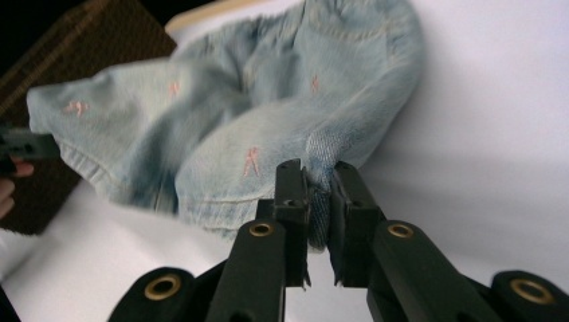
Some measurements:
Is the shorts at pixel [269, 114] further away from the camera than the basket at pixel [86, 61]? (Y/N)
N.
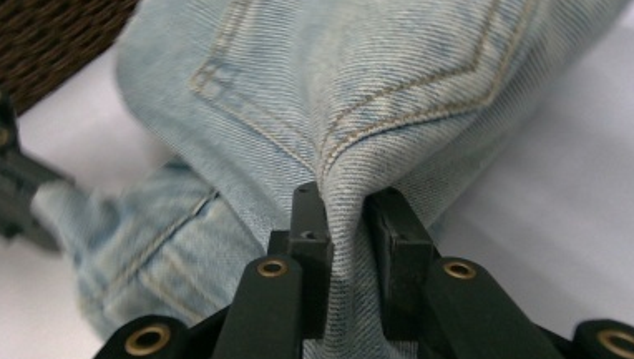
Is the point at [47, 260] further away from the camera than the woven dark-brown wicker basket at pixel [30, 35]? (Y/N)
N.
